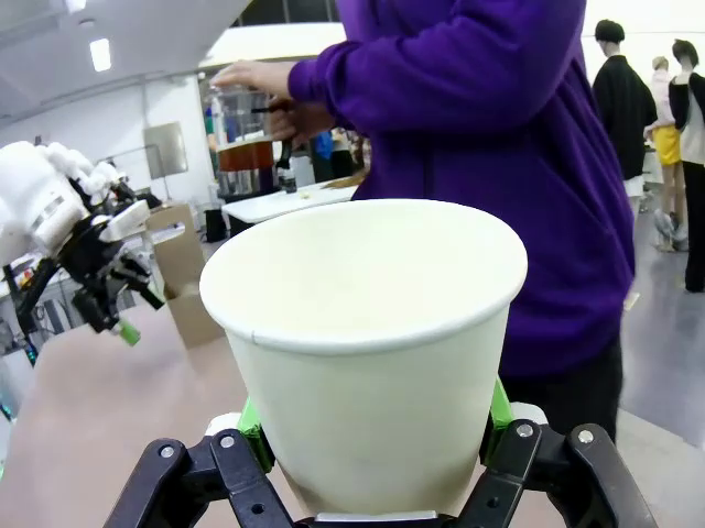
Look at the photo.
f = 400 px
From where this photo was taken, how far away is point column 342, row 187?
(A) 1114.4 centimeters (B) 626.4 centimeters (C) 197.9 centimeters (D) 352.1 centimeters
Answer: C
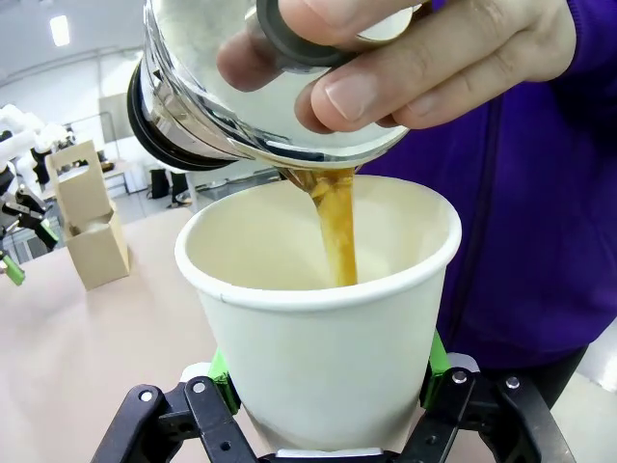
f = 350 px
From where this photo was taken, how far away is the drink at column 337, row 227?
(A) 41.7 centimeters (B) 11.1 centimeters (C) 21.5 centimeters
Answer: B
